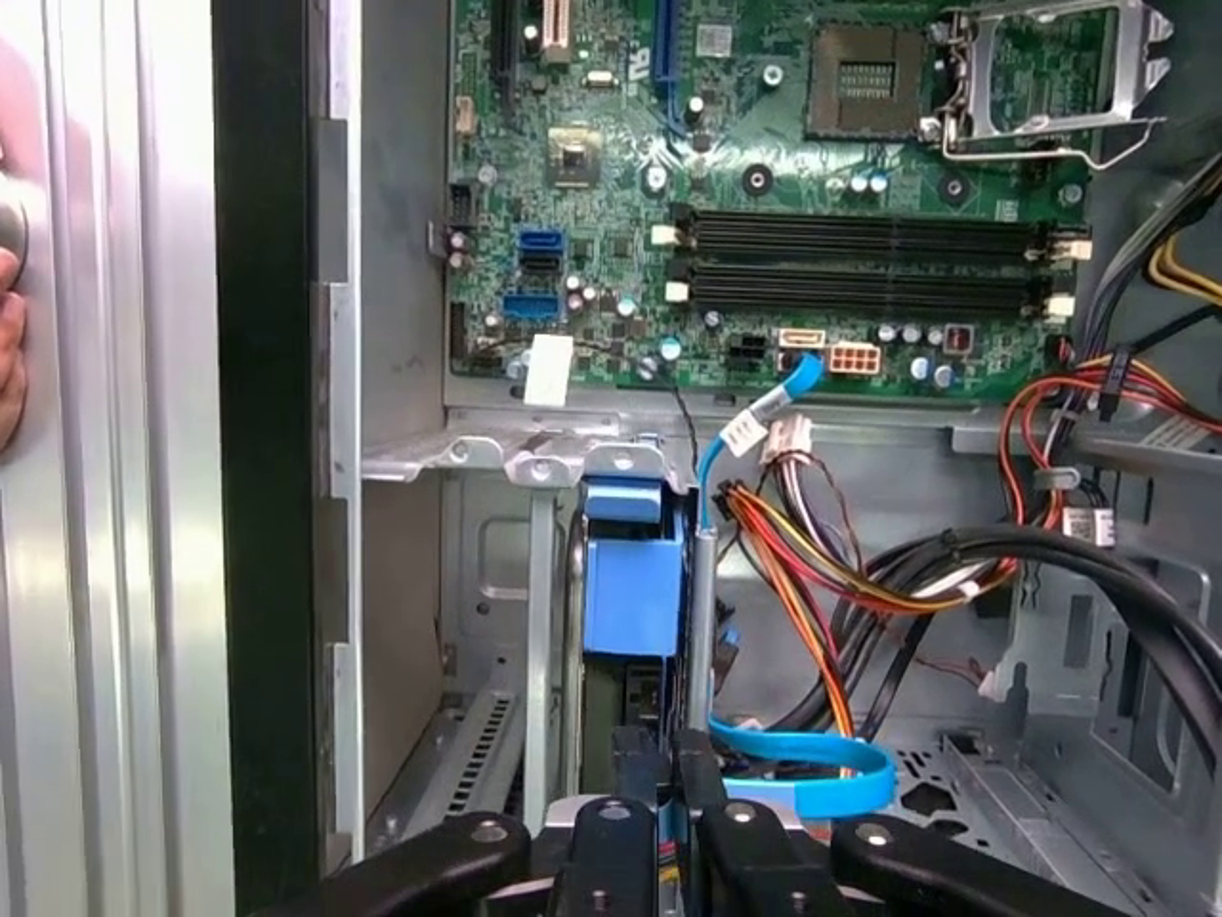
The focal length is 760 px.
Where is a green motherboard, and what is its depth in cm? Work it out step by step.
Location: (701, 190)
Edges: (451, 185), (1082, 204)
Apparent size = √((1082 - 451)² + (204 - 185)²) = 631 px
Physical size ≈ 24.1 cm
Distance from the camera = focal length × physical size / apparent size = 760 × 24.1 / 631 = 29.0 cm
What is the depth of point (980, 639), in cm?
32.2
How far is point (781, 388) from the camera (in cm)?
25.0
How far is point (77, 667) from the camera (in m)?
0.348
